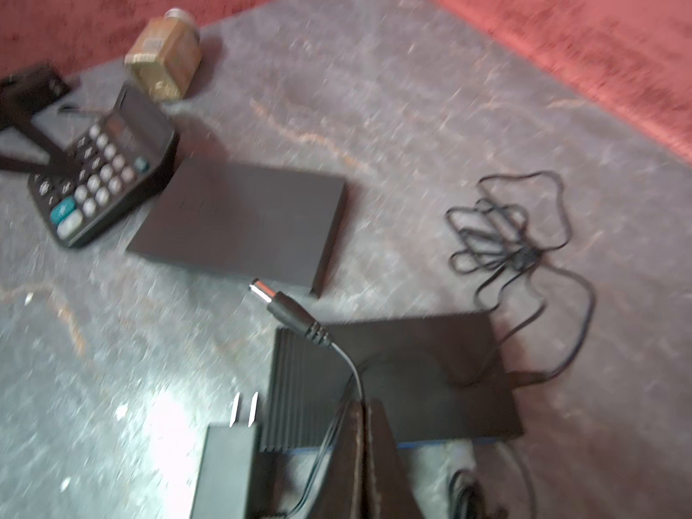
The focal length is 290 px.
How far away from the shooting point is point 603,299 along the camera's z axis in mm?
207

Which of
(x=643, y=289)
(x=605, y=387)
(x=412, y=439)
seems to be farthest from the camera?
(x=643, y=289)

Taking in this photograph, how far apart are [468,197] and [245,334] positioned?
0.22 m

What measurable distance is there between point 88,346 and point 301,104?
0.30 meters

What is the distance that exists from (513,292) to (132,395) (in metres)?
0.29

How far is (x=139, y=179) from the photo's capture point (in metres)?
0.28

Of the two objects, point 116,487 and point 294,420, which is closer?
point 294,420

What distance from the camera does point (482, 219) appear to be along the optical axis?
0.813 ft

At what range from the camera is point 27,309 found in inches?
10.22

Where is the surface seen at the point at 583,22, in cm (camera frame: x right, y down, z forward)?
(25.4, -23.7, 29.4)

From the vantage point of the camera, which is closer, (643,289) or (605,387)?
(605,387)

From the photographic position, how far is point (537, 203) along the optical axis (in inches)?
9.80

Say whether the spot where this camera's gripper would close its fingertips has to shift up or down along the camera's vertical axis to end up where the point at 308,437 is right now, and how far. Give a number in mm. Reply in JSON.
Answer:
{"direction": "down", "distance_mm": 45}

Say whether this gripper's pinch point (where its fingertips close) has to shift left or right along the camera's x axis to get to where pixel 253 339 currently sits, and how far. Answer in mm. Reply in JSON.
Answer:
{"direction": "left", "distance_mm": 72}

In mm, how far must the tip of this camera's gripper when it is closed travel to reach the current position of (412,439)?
84

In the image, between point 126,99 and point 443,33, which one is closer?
point 126,99

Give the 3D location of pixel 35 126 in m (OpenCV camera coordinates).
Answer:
(-0.192, -0.077, 0.188)

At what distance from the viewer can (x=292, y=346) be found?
19.3 centimetres

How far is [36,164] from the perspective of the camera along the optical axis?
0.20 metres

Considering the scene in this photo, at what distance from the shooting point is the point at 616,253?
220 mm

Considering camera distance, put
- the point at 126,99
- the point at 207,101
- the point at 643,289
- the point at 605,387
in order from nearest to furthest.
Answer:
1. the point at 605,387
2. the point at 643,289
3. the point at 126,99
4. the point at 207,101

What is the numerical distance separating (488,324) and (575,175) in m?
0.18

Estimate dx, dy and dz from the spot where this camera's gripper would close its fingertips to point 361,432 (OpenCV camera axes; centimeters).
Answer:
(0.1, -0.4, -1.6)

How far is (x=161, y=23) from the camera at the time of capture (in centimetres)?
35.8

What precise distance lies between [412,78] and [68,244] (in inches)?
15.18

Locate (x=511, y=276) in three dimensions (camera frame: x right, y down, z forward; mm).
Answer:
(129, 12, 223)

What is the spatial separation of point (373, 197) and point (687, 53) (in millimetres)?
298
